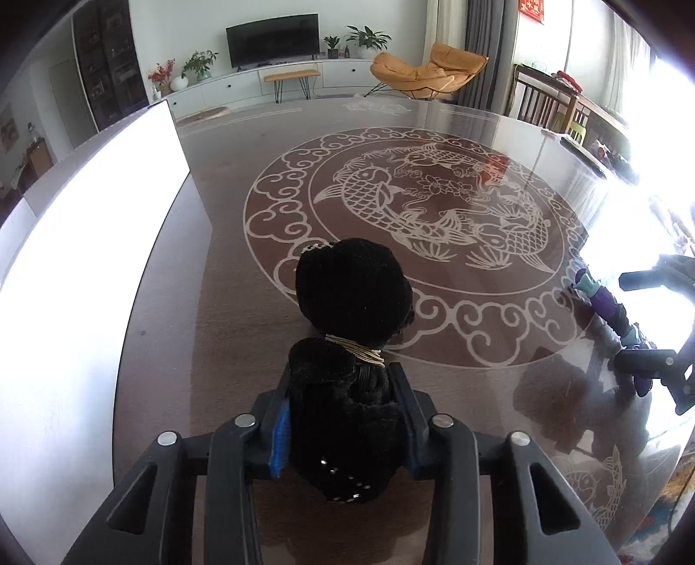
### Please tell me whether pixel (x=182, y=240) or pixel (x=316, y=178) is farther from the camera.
pixel (x=316, y=178)

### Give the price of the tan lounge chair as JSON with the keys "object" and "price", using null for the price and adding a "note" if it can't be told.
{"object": "tan lounge chair", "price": null, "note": "The price can't be told from the photo."}

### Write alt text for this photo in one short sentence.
A gripper holds a dark, soft-looking object over a glossy brown table decorated with fish, with a living room behind.

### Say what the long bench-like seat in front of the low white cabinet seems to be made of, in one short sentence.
It seems to have a tan wood or padded top on thin dark metal legs.

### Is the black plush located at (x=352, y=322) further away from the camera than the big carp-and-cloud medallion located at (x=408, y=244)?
no

